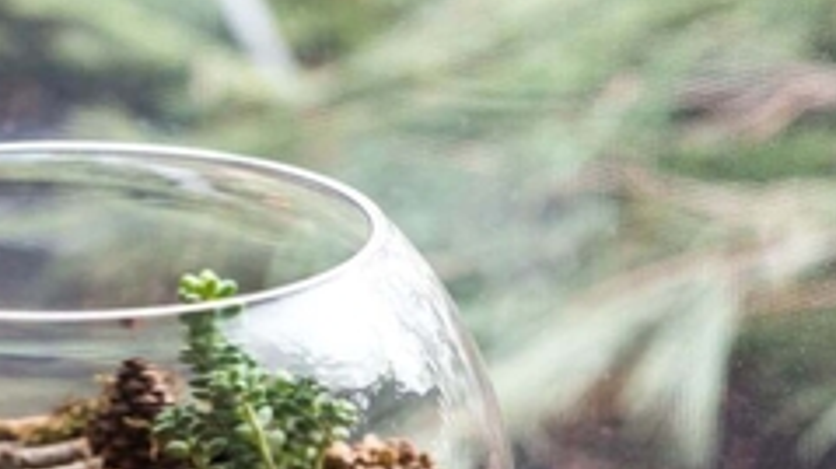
**Question:** What's the depth of the pine cone near (x=131, y=418) in this frame in centimetres?
**Answer:** About 73.8 cm.

**Question:** Estimate the real-world distance between the point at (x=397, y=428) and the pine cone near (x=131, y=418). Report lengths in centimetres.
**Answer:** About 6.4 cm.

**Question:** Length of the straight line joining the point at (x=554, y=169) and the point at (x=820, y=236) in centimetres?
**Answer:** About 7.4 cm.

